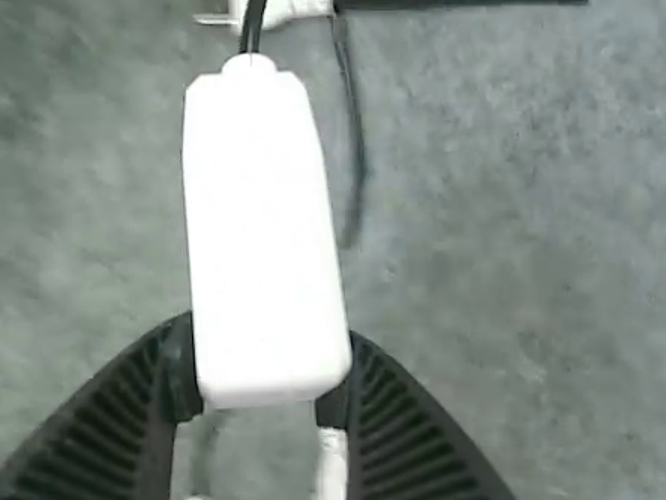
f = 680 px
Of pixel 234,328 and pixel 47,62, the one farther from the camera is pixel 47,62.
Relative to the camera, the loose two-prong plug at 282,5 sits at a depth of 297 millimetres.
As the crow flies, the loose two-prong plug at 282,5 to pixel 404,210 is 107 millimetres.
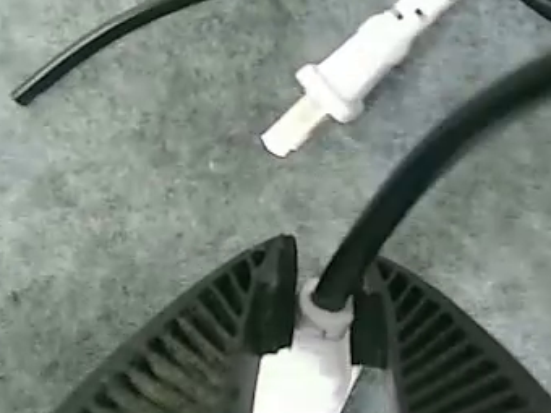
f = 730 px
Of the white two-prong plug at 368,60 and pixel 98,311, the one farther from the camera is pixel 98,311.
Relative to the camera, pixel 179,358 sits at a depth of 103 millimetres.
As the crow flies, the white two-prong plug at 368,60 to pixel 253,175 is 54 millimetres.
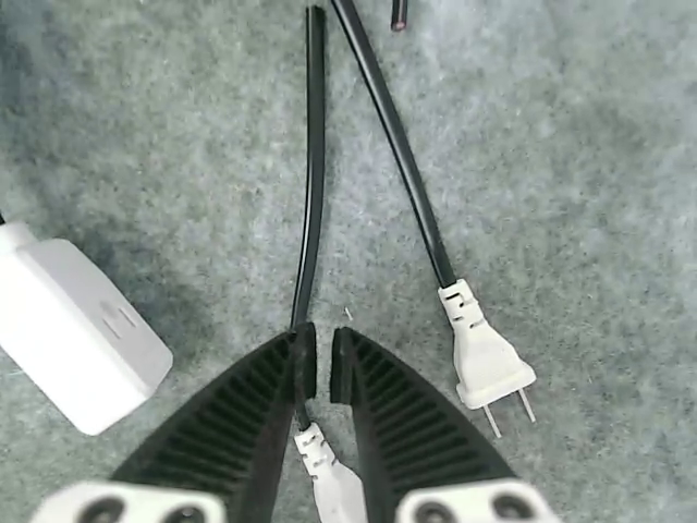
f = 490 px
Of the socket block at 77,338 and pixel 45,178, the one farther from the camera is pixel 45,178.
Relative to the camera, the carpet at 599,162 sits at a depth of 161 millimetres.
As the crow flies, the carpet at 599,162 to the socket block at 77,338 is 162 millimetres.
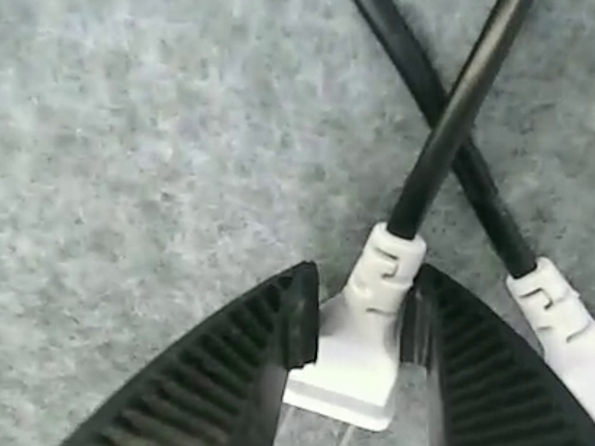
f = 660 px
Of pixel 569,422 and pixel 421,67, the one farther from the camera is pixel 421,67.
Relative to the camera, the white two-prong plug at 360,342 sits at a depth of 125 millimetres.
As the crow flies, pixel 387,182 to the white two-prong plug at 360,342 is 31 millimetres.
